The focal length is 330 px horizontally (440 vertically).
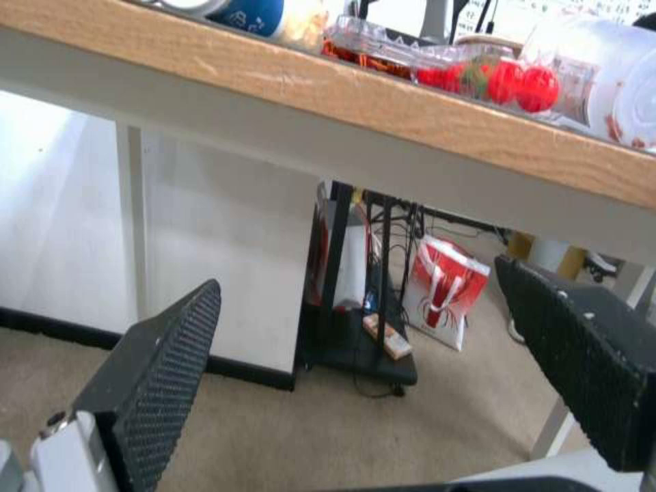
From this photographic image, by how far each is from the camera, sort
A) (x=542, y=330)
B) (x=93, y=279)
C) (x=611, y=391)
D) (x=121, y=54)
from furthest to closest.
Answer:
1. (x=93, y=279)
2. (x=121, y=54)
3. (x=542, y=330)
4. (x=611, y=391)

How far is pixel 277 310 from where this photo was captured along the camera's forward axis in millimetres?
954

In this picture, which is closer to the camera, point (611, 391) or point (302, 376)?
point (611, 391)

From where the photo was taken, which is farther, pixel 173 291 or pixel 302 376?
pixel 302 376

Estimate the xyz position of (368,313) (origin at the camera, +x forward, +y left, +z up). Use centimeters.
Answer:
(131.0, -15.2, -18.5)

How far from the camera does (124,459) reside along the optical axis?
68 mm

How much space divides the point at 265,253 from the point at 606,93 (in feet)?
2.513

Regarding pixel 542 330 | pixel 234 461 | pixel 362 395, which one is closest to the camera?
pixel 542 330

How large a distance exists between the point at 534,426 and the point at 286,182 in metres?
1.072

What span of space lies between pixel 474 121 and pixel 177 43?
15.8cm

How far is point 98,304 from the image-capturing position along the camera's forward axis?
0.948 metres

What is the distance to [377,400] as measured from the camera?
1088 millimetres

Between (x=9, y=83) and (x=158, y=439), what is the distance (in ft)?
1.027

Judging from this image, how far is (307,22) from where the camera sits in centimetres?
31.3

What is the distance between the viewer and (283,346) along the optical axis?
0.990 meters

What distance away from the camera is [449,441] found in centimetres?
102.8

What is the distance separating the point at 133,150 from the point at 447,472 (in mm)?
1019

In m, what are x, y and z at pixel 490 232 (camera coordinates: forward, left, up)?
(2.938, -1.423, 0.124)

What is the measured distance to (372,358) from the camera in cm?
112.3

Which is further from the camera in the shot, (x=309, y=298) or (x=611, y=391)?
(x=309, y=298)

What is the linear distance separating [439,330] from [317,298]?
0.554 meters

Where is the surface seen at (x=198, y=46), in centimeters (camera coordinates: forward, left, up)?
(16.9, 6.8, 7.9)

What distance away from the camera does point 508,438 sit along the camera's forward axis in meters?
1.095
